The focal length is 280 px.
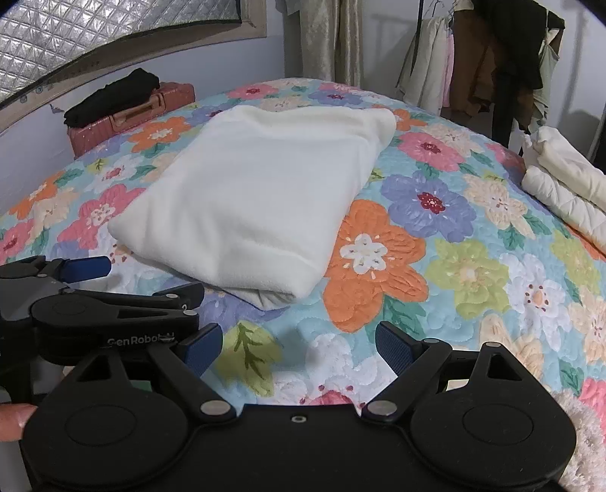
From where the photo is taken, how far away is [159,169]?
0.46 meters

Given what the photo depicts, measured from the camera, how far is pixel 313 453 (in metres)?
0.05

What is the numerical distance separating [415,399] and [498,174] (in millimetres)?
619

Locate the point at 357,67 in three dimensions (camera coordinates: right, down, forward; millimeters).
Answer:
(306, -1023, 1194)

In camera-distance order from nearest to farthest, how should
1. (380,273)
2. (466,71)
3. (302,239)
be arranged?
(302,239)
(380,273)
(466,71)

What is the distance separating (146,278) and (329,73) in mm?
1262

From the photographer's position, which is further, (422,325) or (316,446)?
(422,325)

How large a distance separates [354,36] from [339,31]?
0.09 m

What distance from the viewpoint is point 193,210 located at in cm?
26.6

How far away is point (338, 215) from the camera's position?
12.04 inches

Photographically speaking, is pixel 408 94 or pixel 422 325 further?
pixel 408 94

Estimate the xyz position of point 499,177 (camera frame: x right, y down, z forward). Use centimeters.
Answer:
(42.4, -18.3, 46.9)

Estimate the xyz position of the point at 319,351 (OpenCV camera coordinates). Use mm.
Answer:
(19, 78, 248)

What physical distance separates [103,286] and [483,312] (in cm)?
45.0

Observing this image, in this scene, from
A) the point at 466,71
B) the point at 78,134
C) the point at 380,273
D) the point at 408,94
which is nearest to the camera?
the point at 380,273

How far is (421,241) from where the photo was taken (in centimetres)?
33.9

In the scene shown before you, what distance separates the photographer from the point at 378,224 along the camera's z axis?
1.175 feet

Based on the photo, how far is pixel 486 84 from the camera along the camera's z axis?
2.251ft

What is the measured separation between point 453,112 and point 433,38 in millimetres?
301

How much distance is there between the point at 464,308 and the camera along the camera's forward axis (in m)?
0.28

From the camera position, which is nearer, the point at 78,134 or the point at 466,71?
the point at 78,134

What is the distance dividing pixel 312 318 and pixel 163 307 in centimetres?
16.2

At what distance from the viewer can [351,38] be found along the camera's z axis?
3.426 ft
